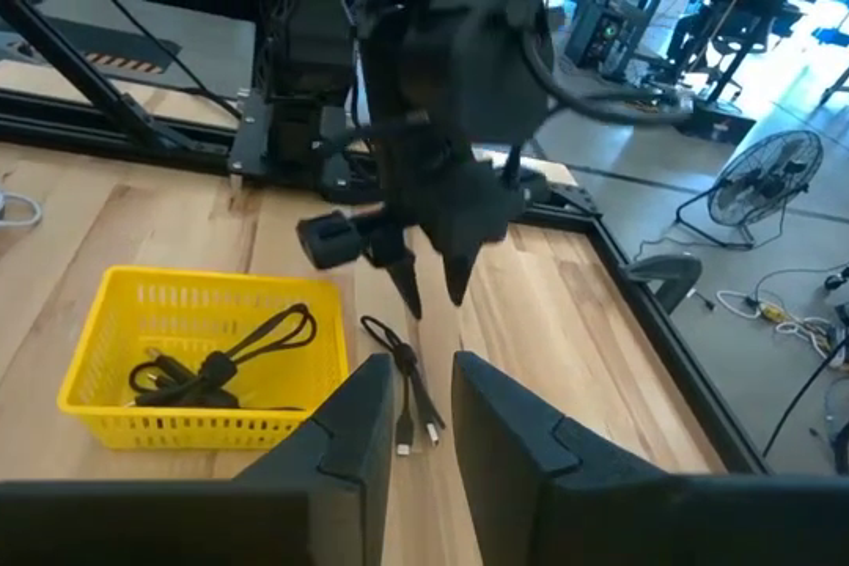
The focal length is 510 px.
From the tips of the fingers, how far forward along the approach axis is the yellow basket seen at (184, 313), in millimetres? About 232 mm, forward only.
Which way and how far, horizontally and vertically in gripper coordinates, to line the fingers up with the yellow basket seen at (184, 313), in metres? Shift 0.147 m to the left and 0.088 m down.
